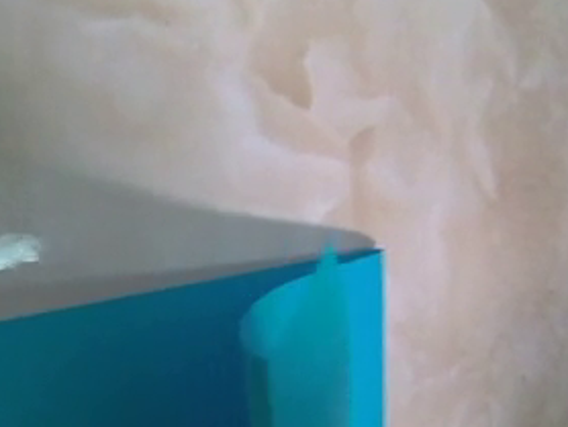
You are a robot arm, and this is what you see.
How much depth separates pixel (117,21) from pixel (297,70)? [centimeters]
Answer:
2.6 centimeters.
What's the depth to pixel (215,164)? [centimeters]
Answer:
10.0 centimeters.
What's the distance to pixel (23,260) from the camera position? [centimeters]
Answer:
7.8 centimeters.
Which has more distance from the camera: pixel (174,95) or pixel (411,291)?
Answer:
Pixel (411,291).
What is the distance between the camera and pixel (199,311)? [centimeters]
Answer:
9.8 centimeters.
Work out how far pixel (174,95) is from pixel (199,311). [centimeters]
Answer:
2.6 centimeters.
